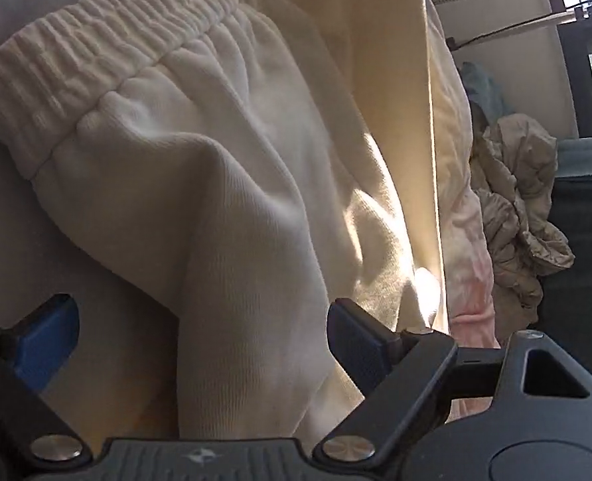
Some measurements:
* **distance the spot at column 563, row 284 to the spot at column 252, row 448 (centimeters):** 206.5
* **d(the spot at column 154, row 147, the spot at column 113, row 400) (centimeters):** 9.9
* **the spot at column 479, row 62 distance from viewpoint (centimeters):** 157.8
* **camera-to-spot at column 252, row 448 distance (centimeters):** 6.4
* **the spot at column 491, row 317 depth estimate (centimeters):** 79.6
